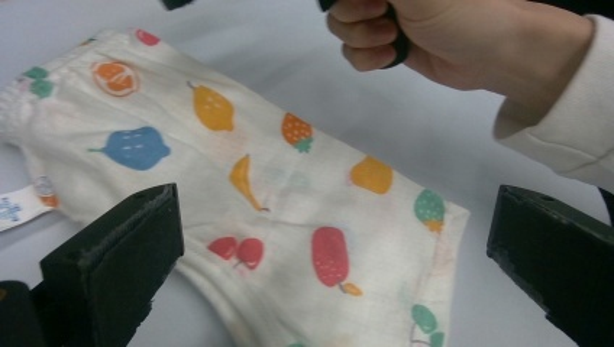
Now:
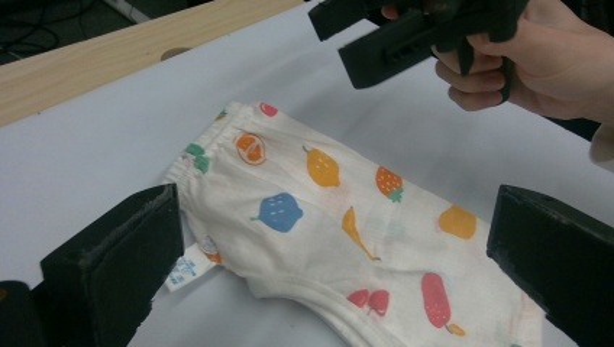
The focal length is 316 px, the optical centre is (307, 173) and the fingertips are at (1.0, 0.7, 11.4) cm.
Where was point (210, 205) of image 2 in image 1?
[38, 134]
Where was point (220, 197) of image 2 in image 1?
[61, 128]
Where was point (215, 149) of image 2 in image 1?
[63, 73]
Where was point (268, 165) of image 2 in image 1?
[139, 99]
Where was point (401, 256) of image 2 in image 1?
[297, 208]
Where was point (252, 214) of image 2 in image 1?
[94, 146]
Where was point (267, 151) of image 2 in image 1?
[141, 84]
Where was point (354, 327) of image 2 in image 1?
[215, 282]
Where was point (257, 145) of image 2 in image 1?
[127, 76]
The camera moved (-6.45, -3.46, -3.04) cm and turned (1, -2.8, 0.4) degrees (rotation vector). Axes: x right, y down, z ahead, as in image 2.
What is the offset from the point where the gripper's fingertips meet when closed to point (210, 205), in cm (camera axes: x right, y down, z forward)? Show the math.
In image 1: (38, 134)
Lens distortion: small
Corrected for the turn = (38, 134) rotated by (-1, 2.8, -0.4) degrees = (64, 143)
Shift in x = 64 - 210 = -146 px
Pixels from centre = 64 - 307 = -243 px
Depth = (focal length · move right - pixels from centre · move ahead) / shift = (316 · (-6.45) - (-243) · (-3.04)) / (-146) = (-2038.2 - 738.72) / (-146) = -2776.92 / (-146) = 19.0 cm
Right of the camera = (x - centre x) · depth / focal length = (210 - 307) · 19.0 / 316 = -5.8 cm
Down from the camera = (y - centre y) · depth / focal length = (205 - 173) · 19.0 / 316 = 1.9 cm
From the fingertips = (right, down, depth) - fingertips = (-5.8, 1.9, 19.0) - (1.0, 0.7, 11.4) = (-6.8, 1.2, 7.6) cm
Between the fingers? no
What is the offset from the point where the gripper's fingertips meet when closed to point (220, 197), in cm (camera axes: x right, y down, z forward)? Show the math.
In image 1: (61, 128)
Lens distortion: small
Corrected for the turn = (61, 128) rotated by (-1, 2.8, -0.4) degrees = (85, 137)
Shift in x = 85 - 220 = -135 px
Pixels from centre = 85 - 307 = -222 px
Depth = (focal length · move right - pixels from centre · move ahead) / shift = (316 · (-6.45) - (-222) · (-3.04)) / (-135) = (-2038.2 - 674.88) / (-135) = -2713.08 / (-135) = 20.1 cm
Right of the camera = (x - centre x) · depth / focal length = (220 - 307) · 20.1 / 316 = -5.5 cm
Down from the camera = (y - centre y) · depth / focal length = (197 - 173) · 20.1 / 316 = 1.5 cm
From the fingertips = (right, down, depth) - fingertips = (-5.5, 1.5, 20.1) - (1.0, 0.7, 11.4) = (-6.5, 0.8, 8.7) cm
Between the fingers? no
